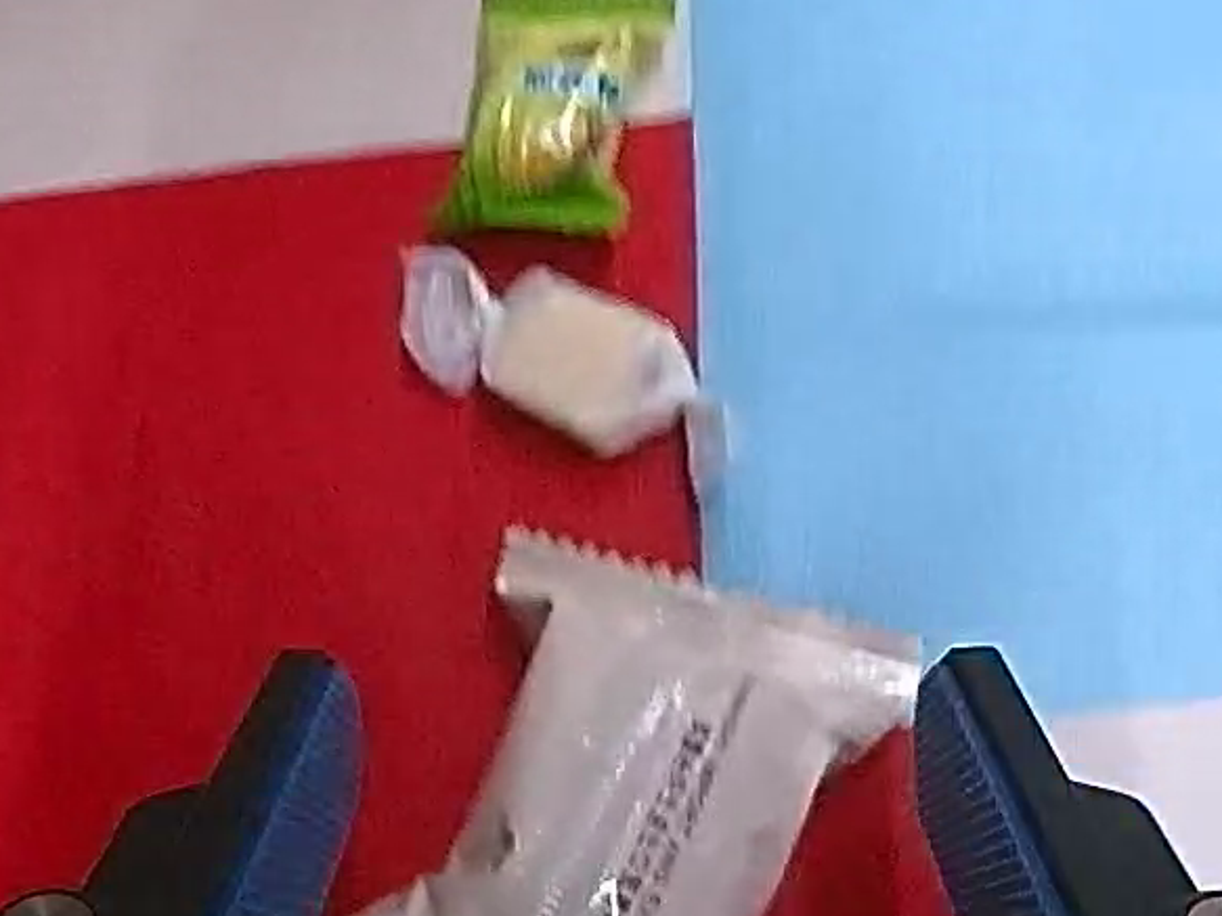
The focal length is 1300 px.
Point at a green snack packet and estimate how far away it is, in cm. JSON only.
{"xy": [564, 53], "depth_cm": 18.0}
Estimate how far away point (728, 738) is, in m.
0.126
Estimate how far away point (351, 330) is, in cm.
18.1
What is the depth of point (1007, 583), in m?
0.150
